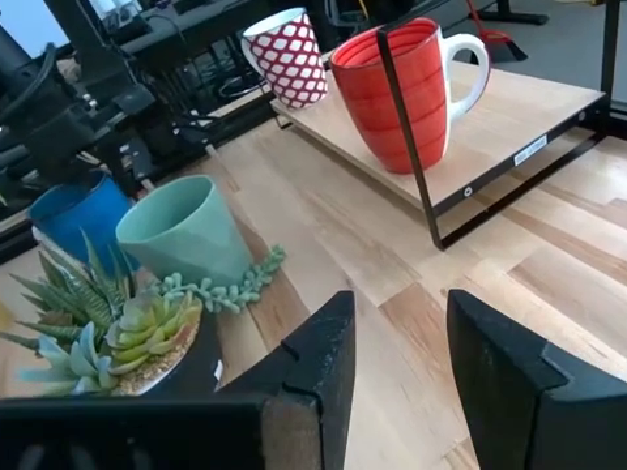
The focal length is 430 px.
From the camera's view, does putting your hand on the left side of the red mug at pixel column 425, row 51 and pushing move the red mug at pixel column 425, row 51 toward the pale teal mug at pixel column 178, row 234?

no

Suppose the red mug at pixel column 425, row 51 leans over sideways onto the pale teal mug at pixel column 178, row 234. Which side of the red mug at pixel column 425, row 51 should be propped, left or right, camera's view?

left

